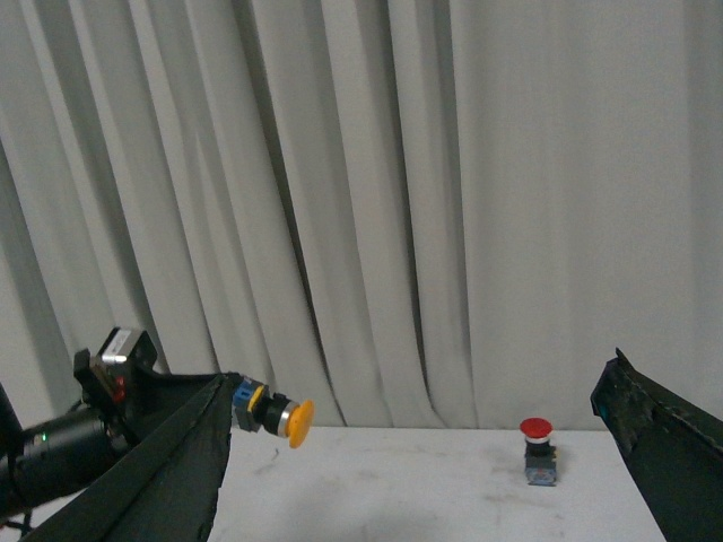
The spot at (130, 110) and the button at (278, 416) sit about 61.0 cm from each other.
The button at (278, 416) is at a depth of 35.1 cm.
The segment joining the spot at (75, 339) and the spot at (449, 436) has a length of 79.2 cm.
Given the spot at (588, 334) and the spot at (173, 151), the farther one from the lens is the spot at (173, 151).
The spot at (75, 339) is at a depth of 94.5 cm.
